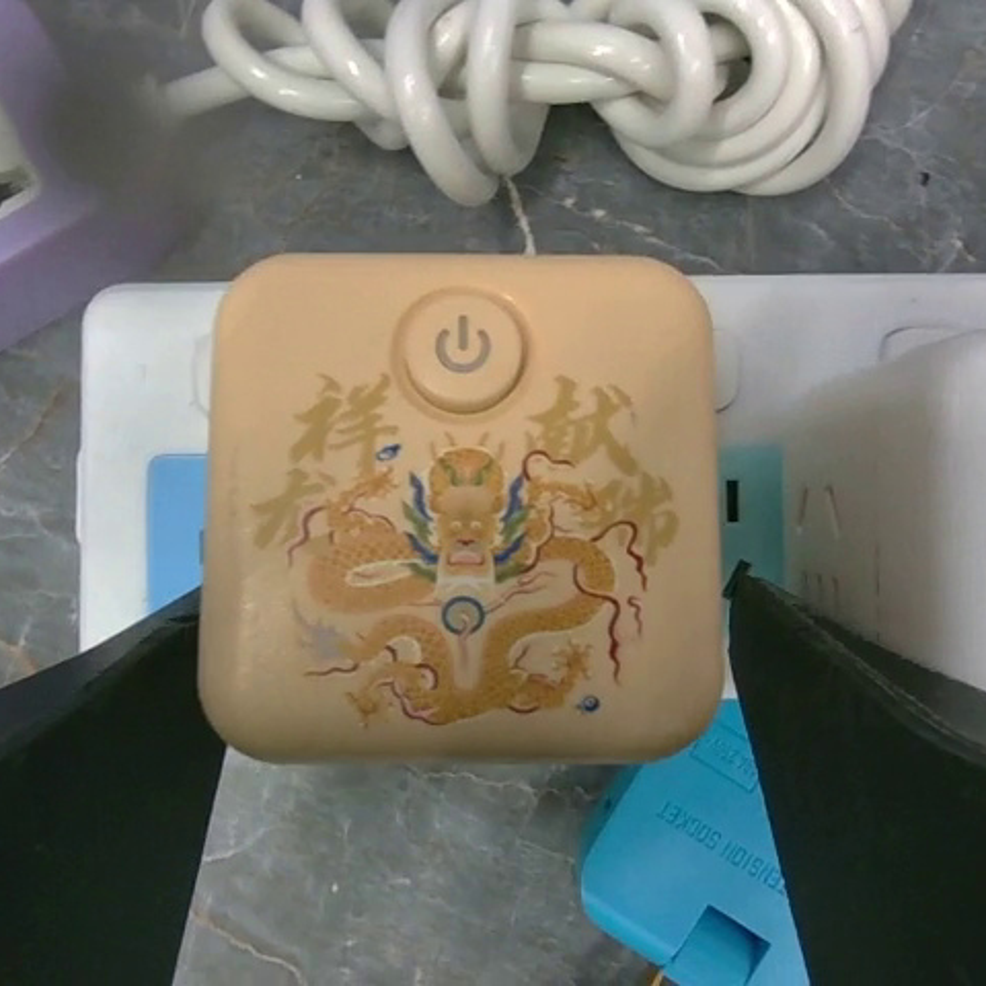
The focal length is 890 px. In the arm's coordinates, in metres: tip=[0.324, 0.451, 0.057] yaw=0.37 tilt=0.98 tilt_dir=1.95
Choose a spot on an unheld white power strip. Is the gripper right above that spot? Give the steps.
Unheld white power strip: at (810, 327)
Where the gripper would land: (488, 598)
Error right in the picture ≈ 0.059 m
Error up in the picture ≈ 0.049 m
Picture right, in the arm's axes = (cos(yaw), sin(yaw)) = (cos(0.37), sin(0.37)) = (0.932, 0.362)
Picture up, in the arm's axes = (-sin(yaw), cos(yaw)) = (-0.362, 0.932)
Move = error right · picture right + error up · picture up = 0.059 · (0.932, 0.362) + 0.049 · (-0.362, 0.932) = (0.037, 0.067) m
Goal = tip + move = (0.324, 0.451) + (0.037, 0.067) = (0.361, 0.518) m
Length of the move = √(0.037² + 0.067²) = 0.077 m
Lined up (within 0.02 m)? 0.077 ≥ 0.02, so no
